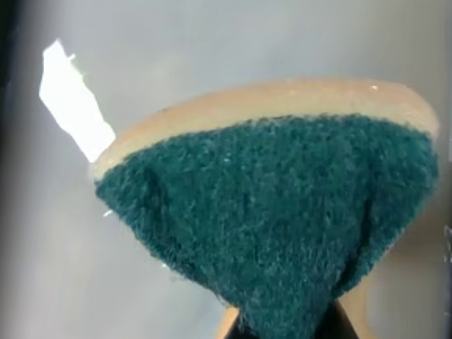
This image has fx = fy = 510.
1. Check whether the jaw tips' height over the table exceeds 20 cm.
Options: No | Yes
No
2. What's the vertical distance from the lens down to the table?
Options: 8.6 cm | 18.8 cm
18.8 cm
